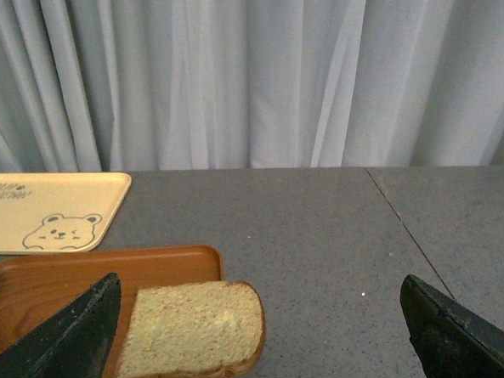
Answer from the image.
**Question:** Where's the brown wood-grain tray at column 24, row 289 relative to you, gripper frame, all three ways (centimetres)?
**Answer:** 27.1 cm to the left, 22.9 cm down, 23.6 cm forward

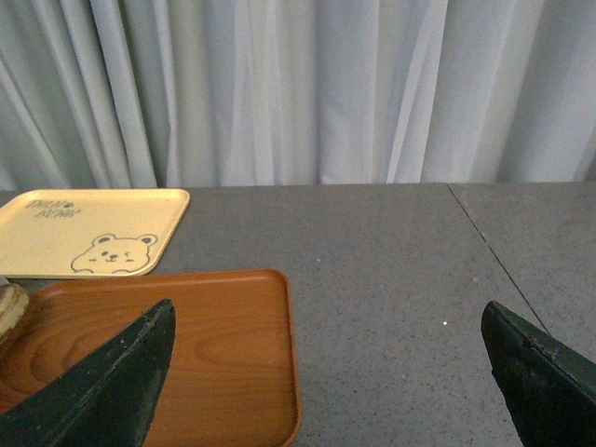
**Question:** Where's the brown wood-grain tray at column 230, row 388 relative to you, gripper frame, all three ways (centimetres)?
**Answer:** 7.2 cm to the left, 23.2 cm down, 14.7 cm forward

